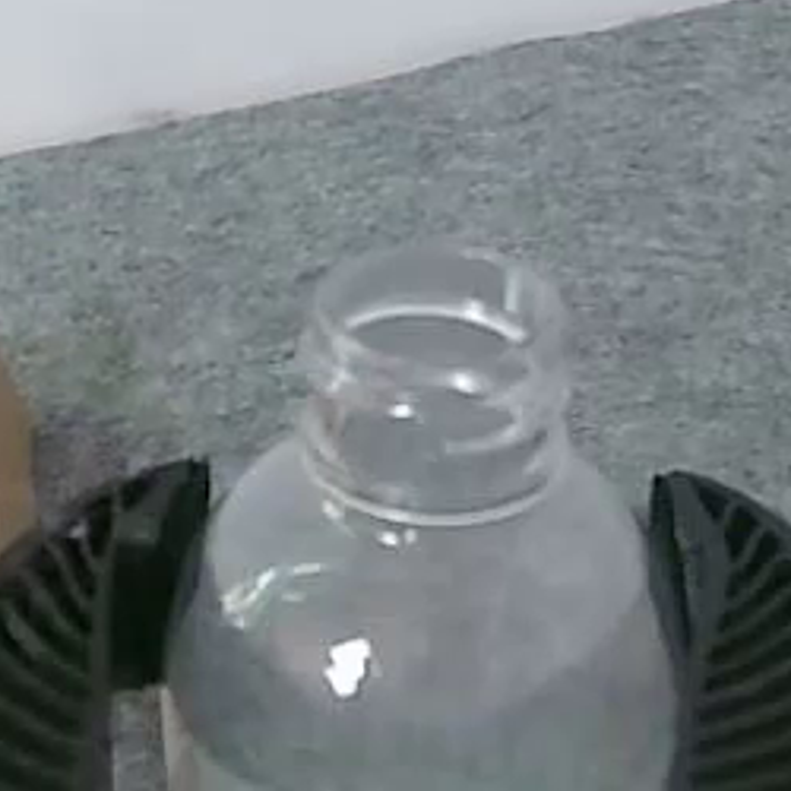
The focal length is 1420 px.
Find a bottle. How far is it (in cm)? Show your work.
Location: (419, 700)
Edge pixels: (185, 607), (653, 607)
Apparent size = 653 - 185 = 468 px
Actual size: about 3.9 cm
Depth = focal length * actual size / apparent size = 1420 * 3.9 / 468 = 11.8 cm
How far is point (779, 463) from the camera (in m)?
0.33
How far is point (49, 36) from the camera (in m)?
0.47
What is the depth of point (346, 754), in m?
0.11
